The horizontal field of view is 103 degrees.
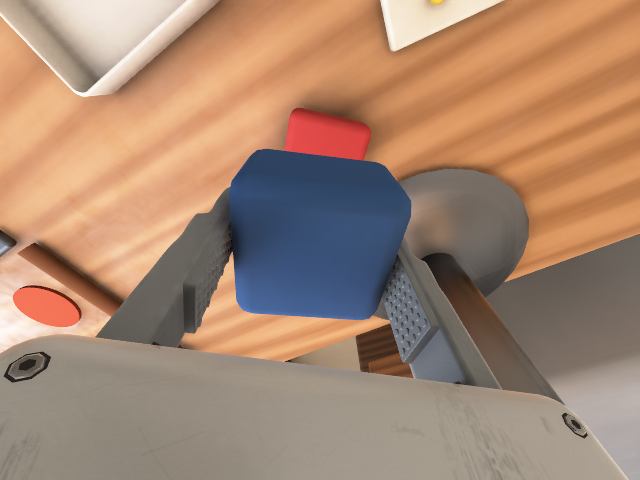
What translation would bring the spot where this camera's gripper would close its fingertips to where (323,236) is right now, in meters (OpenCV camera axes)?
(0.005, 0.011, -0.050)

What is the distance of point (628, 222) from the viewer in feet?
1.107

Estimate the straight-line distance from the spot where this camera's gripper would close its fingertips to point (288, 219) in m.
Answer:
0.055

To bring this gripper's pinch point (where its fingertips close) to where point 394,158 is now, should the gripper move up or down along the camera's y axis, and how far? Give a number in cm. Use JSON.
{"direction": "up", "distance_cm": 8.0}

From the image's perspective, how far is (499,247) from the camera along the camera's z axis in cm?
32.7

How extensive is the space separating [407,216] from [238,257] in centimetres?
6.7

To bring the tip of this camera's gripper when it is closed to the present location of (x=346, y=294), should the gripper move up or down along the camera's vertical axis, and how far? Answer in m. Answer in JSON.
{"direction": "down", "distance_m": 0.036}

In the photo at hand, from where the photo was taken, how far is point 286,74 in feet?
0.799

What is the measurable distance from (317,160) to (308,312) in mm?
69

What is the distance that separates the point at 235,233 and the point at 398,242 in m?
0.063

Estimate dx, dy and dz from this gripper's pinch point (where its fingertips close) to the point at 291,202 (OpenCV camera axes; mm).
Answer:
(-6, -1, -57)

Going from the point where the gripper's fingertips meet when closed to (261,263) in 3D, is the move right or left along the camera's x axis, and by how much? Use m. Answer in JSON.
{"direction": "left", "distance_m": 0.019}

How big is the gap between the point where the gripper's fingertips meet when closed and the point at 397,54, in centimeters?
19.8

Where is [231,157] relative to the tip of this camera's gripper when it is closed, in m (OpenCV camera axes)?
(-0.094, -0.080, 0.139)

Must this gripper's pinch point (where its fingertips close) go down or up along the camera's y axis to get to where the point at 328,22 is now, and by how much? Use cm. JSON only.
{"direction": "up", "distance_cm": 17.7}

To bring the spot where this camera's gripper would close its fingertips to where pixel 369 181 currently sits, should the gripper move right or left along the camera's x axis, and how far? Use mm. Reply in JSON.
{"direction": "right", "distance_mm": 23}

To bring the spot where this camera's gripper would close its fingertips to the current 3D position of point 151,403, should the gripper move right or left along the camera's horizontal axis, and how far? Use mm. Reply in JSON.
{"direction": "left", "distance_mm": 19}

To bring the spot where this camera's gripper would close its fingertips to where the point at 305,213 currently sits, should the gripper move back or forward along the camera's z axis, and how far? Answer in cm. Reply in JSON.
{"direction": "back", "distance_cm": 5.5}

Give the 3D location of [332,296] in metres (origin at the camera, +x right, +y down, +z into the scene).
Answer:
(0.006, 0.025, 0.114)

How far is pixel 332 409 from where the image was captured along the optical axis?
41 millimetres
